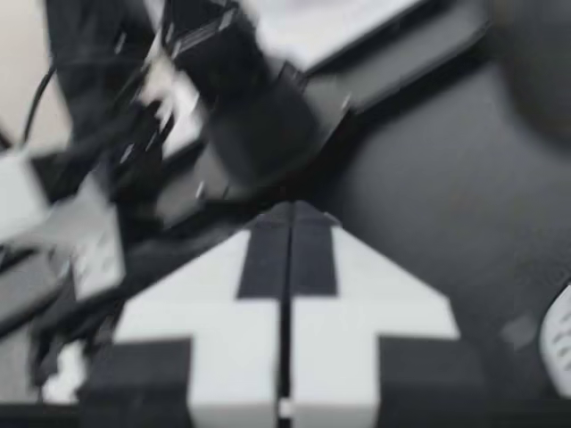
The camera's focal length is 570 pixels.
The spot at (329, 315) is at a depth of 7.3 cm.
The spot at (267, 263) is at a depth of 8.7 cm.
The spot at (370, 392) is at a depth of 6.1 cm.
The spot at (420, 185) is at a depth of 50.5 cm.
